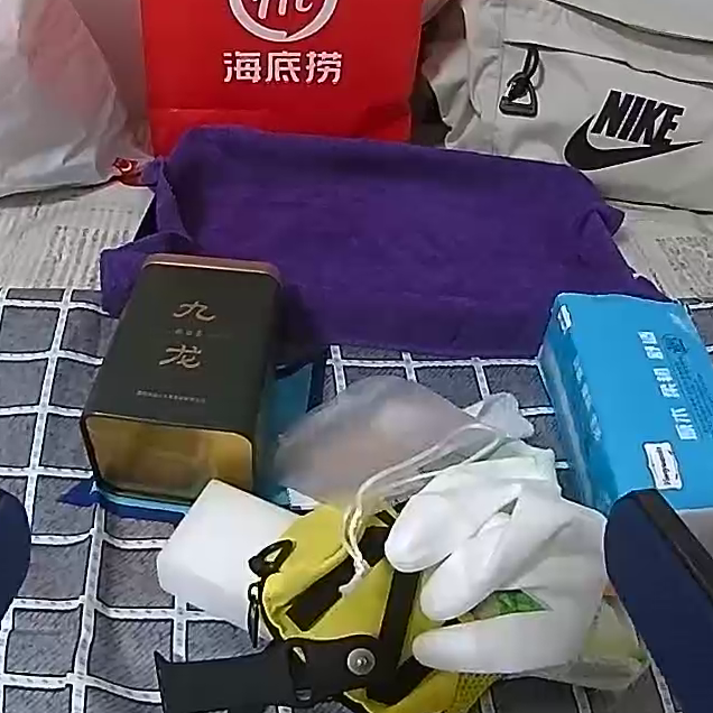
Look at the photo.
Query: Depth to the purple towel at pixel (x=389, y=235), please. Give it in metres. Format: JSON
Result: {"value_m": 0.513}
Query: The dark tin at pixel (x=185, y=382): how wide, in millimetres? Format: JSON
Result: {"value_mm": 80}
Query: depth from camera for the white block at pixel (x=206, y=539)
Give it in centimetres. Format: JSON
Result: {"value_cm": 27.4}
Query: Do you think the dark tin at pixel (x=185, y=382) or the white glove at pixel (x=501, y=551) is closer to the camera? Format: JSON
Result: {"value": "white glove"}
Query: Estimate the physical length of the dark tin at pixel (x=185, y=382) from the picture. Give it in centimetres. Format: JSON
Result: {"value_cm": 13.3}
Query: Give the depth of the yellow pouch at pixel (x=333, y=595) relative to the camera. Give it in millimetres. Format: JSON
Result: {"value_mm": 247}
